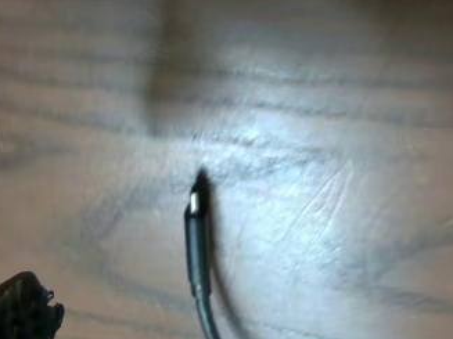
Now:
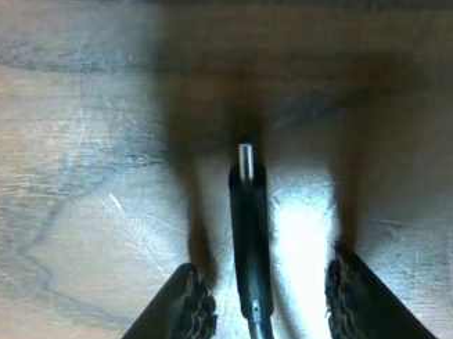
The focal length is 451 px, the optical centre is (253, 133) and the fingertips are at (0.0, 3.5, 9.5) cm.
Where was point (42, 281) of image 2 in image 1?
[101, 262]
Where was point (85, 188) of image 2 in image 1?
[139, 204]
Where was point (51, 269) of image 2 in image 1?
[109, 254]
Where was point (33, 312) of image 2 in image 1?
[91, 283]
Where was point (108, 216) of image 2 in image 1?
[151, 223]
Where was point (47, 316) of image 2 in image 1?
[100, 286]
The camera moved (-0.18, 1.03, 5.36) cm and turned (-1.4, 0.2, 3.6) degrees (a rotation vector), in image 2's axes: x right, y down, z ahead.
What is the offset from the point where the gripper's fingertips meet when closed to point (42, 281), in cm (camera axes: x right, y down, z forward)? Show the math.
Match in image 1: (101, 262)
Lens distortion: small
With the camera's turn undone = (101, 262) rotated by (1.4, -0.2, -3.6) degrees = (108, 260)
Parallax in x = 108 − 42 = 66 px
Pixels from centre = 108 − 253 = -145 px
Depth = (focal length × move right − pixels from centre × move ahead) ÷ parallax = (451 × (-0.18) − (-145) × 5.36) ÷ 66 = (-81.18 − (-777.2)) ÷ 66 = 696.02 ÷ 66 = 10.5 cm
Right of the camera = (x − centre x) × depth ÷ focal length = (42 − 253) × 10.5 ÷ 451 = -4.9 cm
Down from the camera = (y − centre y) × depth ÷ focal length = (281 − 133) × 10.5 ÷ 451 = 3.4 cm
From the fingertips = (right, down, depth) − fingertips = (-4.9, 3.4, 10.5) − (0.0, 3.5, 9.5) = (-4.9, -0.1, 1.0) cm
Between the fingers? maybe
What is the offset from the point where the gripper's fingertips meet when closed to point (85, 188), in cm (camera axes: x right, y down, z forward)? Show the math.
Match in image 1: (139, 204)
Lens distortion: small
With the camera's turn undone = (139, 204) rotated by (1.4, -0.2, -3.6) degrees = (142, 200)
Parallax in x = 142 − 85 = 57 px
Pixels from centre = 142 − 253 = -111 px
Depth = (focal length × move right − pixels from centre × move ahead) ÷ parallax = (451 × (-0.18) − (-111) × 5.36) ÷ 57 = (-81.18 − (-594.96)) ÷ 57 = 513.78 ÷ 57 = 9.0 cm
Right of the camera = (x − centre x) × depth ÷ focal length = (85 − 253) × 9.0 ÷ 451 = -3.4 cm
Down from the camera = (y − centre y) × depth ÷ focal length = (188 − 133) × 9.0 ÷ 451 = 1.1 cm
From the fingertips = (right, down, depth) − fingertips = (-3.4, 1.1, 9.0) − (0.0, 3.5, 9.5) = (-3.4, -2.4, -0.5) cm
Between the fingers? no
